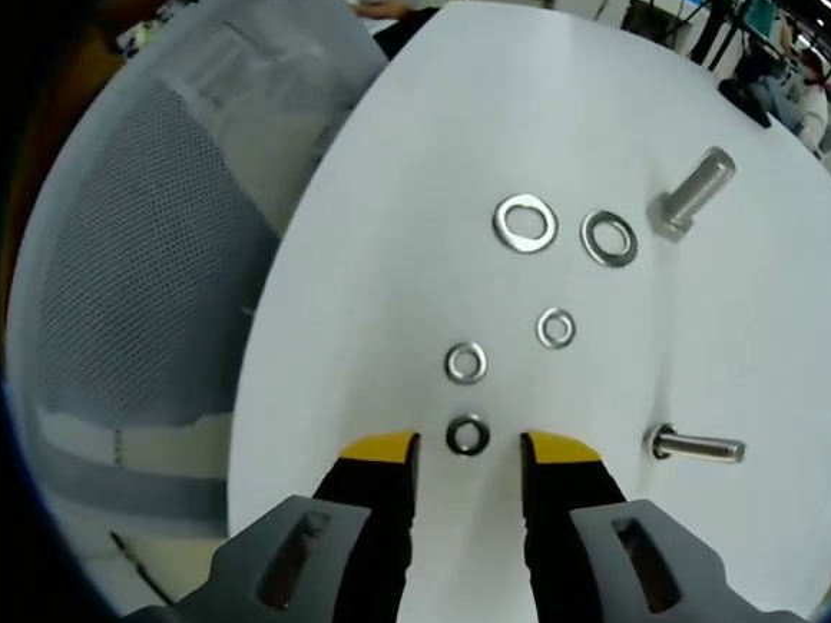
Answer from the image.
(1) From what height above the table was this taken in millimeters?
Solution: The camera is at 139 mm.
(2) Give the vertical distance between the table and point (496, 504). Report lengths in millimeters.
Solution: It's 0 mm up.
